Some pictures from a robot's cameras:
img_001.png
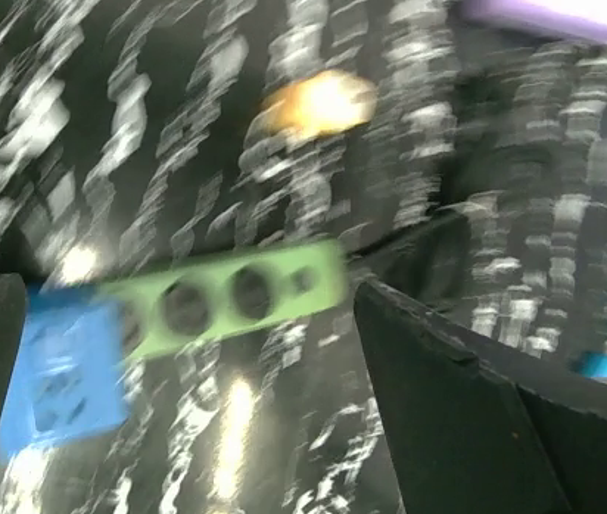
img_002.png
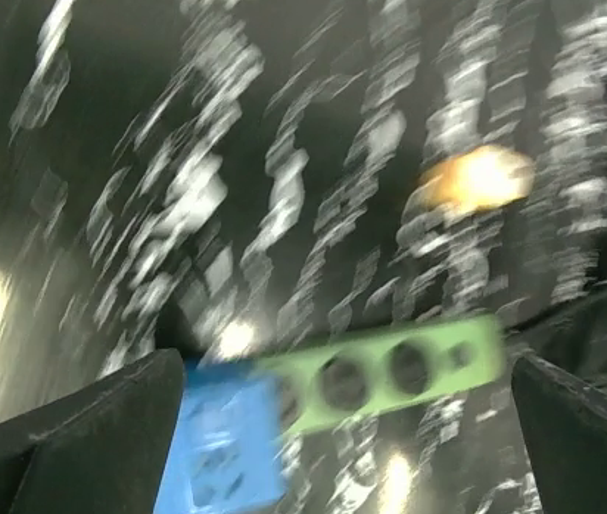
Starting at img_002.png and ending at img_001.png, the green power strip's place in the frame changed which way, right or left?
left
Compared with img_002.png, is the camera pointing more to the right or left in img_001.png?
right
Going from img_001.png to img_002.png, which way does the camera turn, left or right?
left
